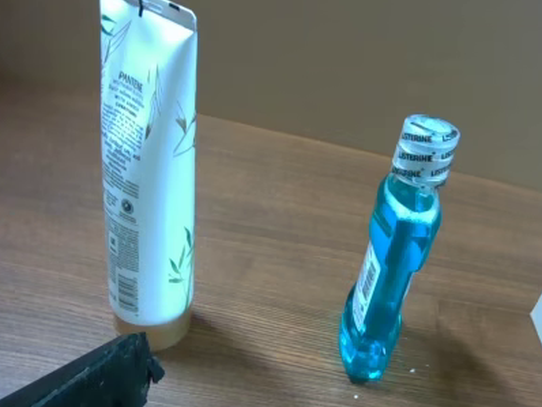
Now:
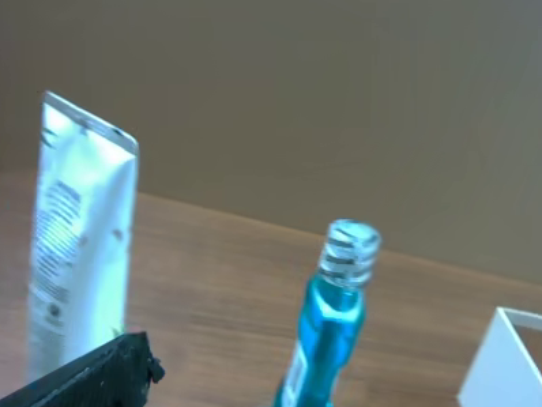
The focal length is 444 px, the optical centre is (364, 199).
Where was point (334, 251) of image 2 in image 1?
[409, 146]
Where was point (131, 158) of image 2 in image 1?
[191, 35]
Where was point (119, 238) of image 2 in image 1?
[184, 129]
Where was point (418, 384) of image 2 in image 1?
[489, 300]
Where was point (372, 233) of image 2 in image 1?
[451, 128]
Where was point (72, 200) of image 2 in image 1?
[135, 91]
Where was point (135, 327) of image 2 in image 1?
[204, 238]
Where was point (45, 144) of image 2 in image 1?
[104, 33]
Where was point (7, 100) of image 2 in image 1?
[69, 21]
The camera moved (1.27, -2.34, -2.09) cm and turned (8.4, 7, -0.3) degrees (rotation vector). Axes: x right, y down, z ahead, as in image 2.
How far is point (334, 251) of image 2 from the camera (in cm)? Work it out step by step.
Same point in image 1: (409, 146)
Lens distortion: small
Corrected for the turn = (409, 146) rotated by (-8.4, -7, 0.3) degrees = (354, 212)
Disparity in y = 212 - 251 = -39 px
Pixels from centre = 212 - 199 = 13 px
Depth = (focal length · move down - pixels from centre · move ahead) / disparity = (444 · (-2.34) - 13 · (-2.09)) / (-39) = (-1038.96 - (-27.17)) / (-39) = -1011.79 / (-39) = 25.9 cm
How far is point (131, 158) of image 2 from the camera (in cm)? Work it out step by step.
Same point in image 1: (191, 35)
Lens distortion: small
Corrected for the turn = (191, 35) rotated by (-8.4, -7, 0.3) degrees = (135, 98)
Disparity in y = 98 - 158 = -60 px
Pixels from centre = 98 - 199 = -101 px
Depth = (focal length · move down - pixels from centre · move ahead) / disparity = (444 · (-2.34) - (-101) · (-2.09)) / (-60) = (-1038.96 - 211.09) / (-60) = -1250.05 / (-60) = 20.8 cm
